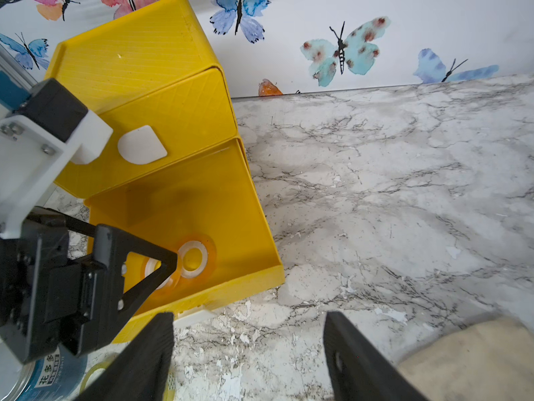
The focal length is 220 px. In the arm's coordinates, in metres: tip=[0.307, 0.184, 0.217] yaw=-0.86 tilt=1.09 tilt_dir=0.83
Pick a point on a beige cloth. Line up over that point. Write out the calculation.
Beige cloth: at (488, 362)
Spot straight below the gripper: (281, 353)
Offset right in the picture ≈ 0.200 m
Offset up in the picture ≈ -0.007 m
Picture right, in the arm's axes = (cos(yaw), sin(yaw)) = (cos(-0.86), sin(-0.86)) = (0.652, -0.758)
Picture up, in the arm's axes = (-sin(yaw), cos(yaw)) = (0.758, 0.652)
Move = offset right × picture right + offset up × picture up = 0.200 × (0.652, -0.758) + (-0.007) × (0.758, 0.652) = (0.125, -0.156) m
New position = tip + move = (0.307, 0.184) + (0.125, -0.156) = (0.432, 0.028) m
Distance to move = √(0.125² + (-0.156)²) = 0.200 m
Already lined up (within 0.02 m)? 0.200 ≥ 0.02, so no
